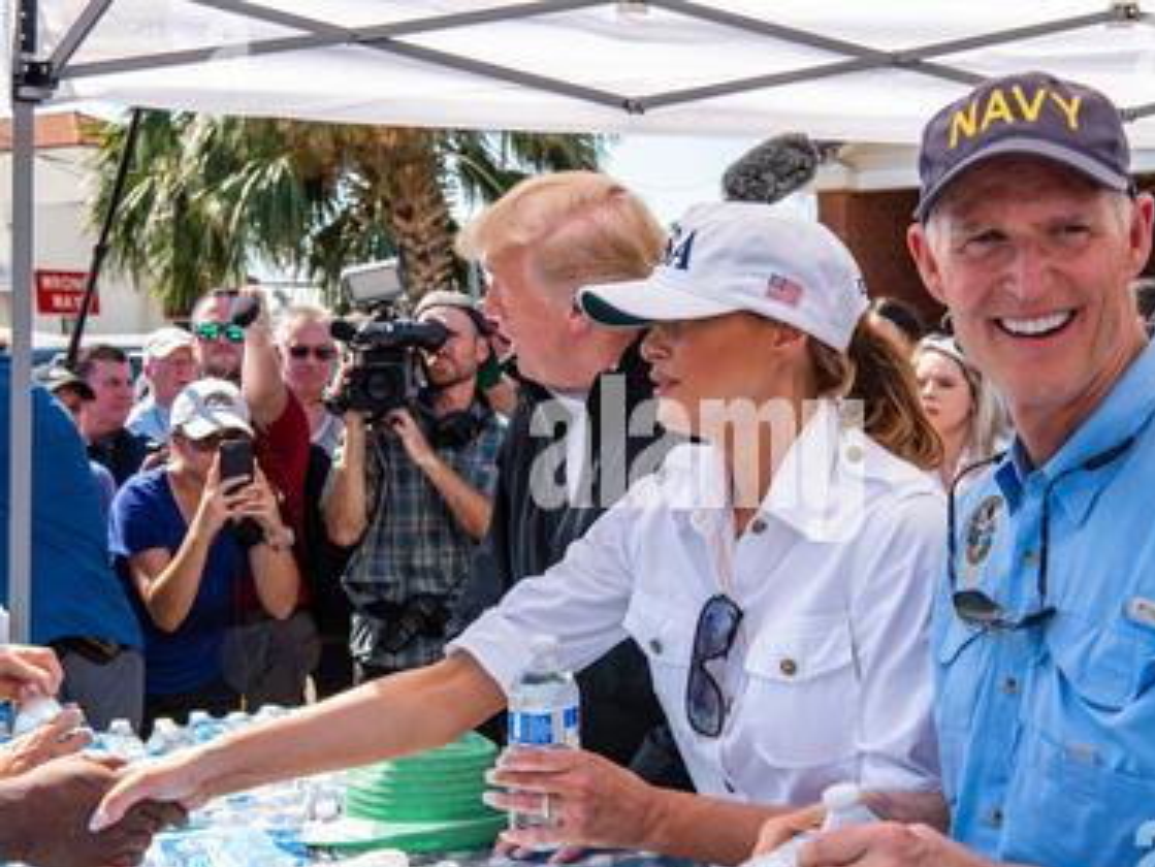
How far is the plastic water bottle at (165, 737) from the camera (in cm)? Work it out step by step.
Endpoints: (145, 741), (191, 741)
Actual size ≈ 8.7 cm
Size in pixels = 191 - 145 = 46 px
Focal length ≈ 1640 px
Depth = focal length * actual size / size in pixels = 1640 * 8.7 / 46 = 310.2 cm
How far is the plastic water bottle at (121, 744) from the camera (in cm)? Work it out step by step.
Endpoints: (110, 723), (143, 759)
Actual size ≈ 9.3 cm
Size in pixels = sqrt((143 - 110)^2 + (759 - 723)^2) = 49 px
Depth = focal length * actual size / size in pixels = 1640 * 9.3 / 49 = 311.3 cm
